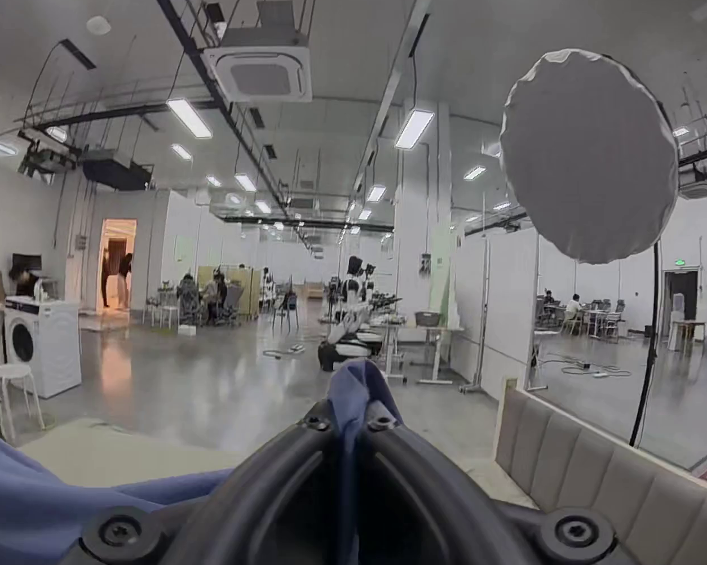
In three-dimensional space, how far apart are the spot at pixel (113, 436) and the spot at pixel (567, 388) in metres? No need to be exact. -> 4.8m
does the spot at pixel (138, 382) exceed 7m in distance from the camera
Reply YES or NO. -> NO
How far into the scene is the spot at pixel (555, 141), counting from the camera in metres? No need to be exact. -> 1.0m
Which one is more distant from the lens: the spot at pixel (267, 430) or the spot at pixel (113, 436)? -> the spot at pixel (267, 430)
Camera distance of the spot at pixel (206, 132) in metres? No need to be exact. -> 4.4m
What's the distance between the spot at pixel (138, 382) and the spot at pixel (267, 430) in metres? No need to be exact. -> 1.7m
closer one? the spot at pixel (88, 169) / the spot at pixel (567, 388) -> the spot at pixel (567, 388)
